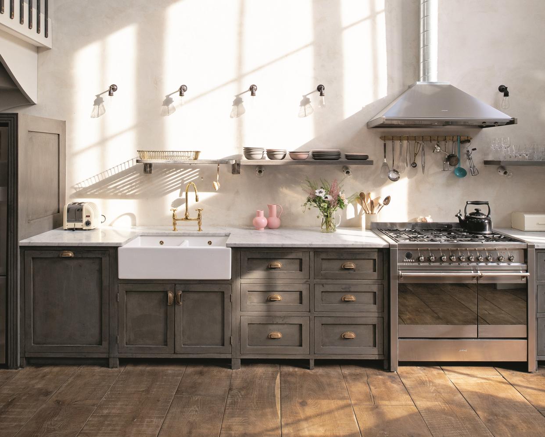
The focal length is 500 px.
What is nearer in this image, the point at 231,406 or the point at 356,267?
the point at 231,406

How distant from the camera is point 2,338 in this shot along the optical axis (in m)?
3.46

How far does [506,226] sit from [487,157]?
1.94 feet

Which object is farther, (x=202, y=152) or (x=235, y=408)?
(x=202, y=152)

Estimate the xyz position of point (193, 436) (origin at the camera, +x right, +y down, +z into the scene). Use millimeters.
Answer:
(-412, 1136, 2625)

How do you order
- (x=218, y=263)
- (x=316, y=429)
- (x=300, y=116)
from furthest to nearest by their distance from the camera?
(x=300, y=116) > (x=218, y=263) > (x=316, y=429)

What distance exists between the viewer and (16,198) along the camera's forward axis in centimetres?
340

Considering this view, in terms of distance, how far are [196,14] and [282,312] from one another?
2.48 metres

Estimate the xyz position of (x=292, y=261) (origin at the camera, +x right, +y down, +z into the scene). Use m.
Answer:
(0.14, 0.30, 3.49)

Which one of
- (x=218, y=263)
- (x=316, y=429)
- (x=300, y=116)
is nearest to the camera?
(x=316, y=429)

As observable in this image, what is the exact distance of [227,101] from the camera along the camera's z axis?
412 centimetres

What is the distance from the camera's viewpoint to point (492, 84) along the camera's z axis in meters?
4.10

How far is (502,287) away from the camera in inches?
135

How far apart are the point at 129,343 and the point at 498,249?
262 cm

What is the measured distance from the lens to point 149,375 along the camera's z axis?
338cm

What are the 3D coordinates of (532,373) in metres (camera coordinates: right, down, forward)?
(1.78, 1.06, 3.45)

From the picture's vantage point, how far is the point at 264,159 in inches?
159

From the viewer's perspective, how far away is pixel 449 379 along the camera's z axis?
10.9ft

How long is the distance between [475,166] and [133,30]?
3.01 m

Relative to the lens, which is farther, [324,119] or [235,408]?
[324,119]

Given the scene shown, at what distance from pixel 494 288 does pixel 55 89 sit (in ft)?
12.1

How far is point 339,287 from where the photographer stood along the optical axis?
3492 mm

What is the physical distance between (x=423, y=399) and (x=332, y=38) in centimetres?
279
